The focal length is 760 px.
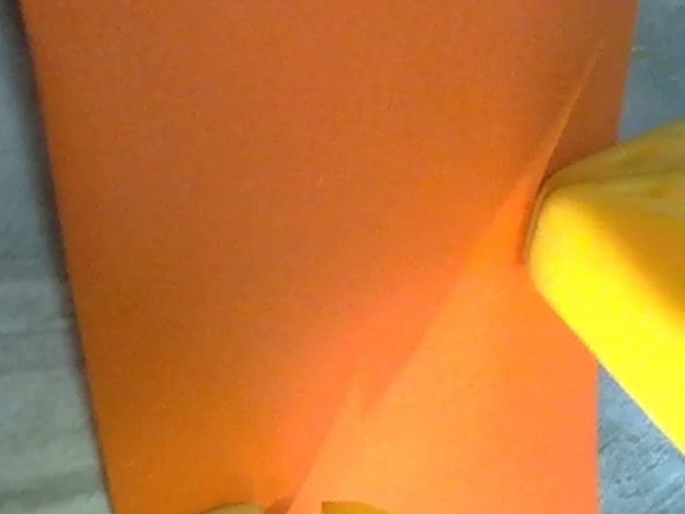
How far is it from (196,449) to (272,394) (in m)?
0.011

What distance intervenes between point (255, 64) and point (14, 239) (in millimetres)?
27

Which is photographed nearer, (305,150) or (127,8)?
(127,8)

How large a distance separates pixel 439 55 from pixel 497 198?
0.026 metres

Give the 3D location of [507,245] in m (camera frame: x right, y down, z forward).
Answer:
(0.024, -0.002, 0.114)

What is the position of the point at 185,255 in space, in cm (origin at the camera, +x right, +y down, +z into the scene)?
(-1.5, 0.0, 7.2)

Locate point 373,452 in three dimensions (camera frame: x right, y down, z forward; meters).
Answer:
(0.004, 0.026, 0.104)

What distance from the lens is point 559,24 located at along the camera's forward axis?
0.353ft

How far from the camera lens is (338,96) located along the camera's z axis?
8.0 cm

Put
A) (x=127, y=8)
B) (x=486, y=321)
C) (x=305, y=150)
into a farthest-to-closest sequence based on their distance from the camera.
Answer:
1. (x=486, y=321)
2. (x=305, y=150)
3. (x=127, y=8)

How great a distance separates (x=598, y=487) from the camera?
17.0 centimetres

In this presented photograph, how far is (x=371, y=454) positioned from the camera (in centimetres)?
10.4

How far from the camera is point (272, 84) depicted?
73 millimetres

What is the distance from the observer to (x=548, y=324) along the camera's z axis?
0.130 meters

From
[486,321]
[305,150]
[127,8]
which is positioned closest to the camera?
[127,8]

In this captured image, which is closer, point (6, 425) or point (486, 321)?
point (6, 425)

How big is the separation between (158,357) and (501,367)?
0.066 m

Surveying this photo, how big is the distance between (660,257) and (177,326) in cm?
6.1

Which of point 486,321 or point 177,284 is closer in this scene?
point 177,284

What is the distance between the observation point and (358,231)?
8.9 cm

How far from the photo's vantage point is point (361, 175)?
0.285ft

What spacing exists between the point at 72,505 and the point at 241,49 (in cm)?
4.6

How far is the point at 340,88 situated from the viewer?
8.0 centimetres
